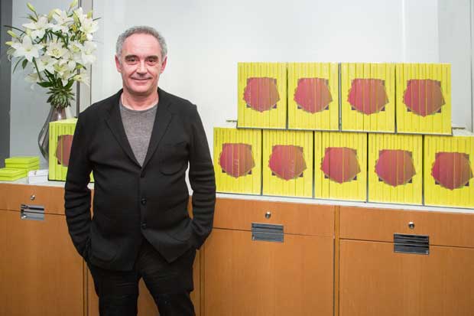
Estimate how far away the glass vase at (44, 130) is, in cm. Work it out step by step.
Endpoints: (64, 107), (43, 157)
True size ≈ 32.3 cm
Apparent size = √((64 - 43)² + (157 - 107)²) = 54 px
Focal length ≈ 340 px
Distance from the camera = focal length × true size / apparent size = 340 × 32.3 / 54 = 203.4 cm
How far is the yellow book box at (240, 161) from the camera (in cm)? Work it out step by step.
Endpoints: (237, 128), (237, 193)
True size ≈ 32.2 cm
Apparent size = 193 - 128 = 65 px
Distance from the camera = focal length × true size / apparent size = 340 × 32.2 / 65 = 168.4 cm
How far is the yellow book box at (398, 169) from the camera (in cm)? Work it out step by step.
Endpoints: (395, 133), (395, 203)
True size ≈ 31.7 cm
Apparent size = 203 - 133 = 70 px
Distance from the camera = focal length × true size / apparent size = 340 × 31.7 / 70 = 154.0 cm
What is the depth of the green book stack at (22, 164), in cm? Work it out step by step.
Endpoints: (4, 163), (39, 163)
True size ≈ 21.0 cm
Apparent size = 39 - 4 = 35 px
Distance from the camera = focal length × true size / apparent size = 340 × 21.0 / 35 = 204.0 cm
